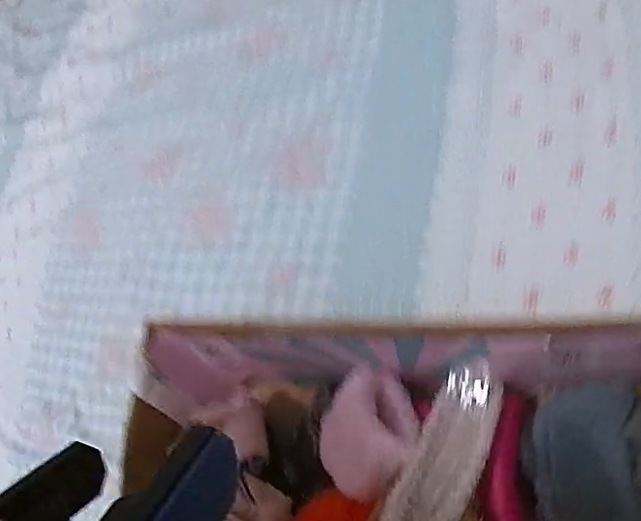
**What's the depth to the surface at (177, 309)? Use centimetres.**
Close to 48.2 centimetres.

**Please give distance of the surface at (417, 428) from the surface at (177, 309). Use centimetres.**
Roughly 24.9 centimetres in a straight line.

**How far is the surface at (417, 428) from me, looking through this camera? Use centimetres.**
It's about 30.8 centimetres away.

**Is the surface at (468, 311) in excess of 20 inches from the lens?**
no

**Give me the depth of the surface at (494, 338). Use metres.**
Estimated at 0.269 metres.

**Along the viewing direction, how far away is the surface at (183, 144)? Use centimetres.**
It's about 55.4 centimetres away.

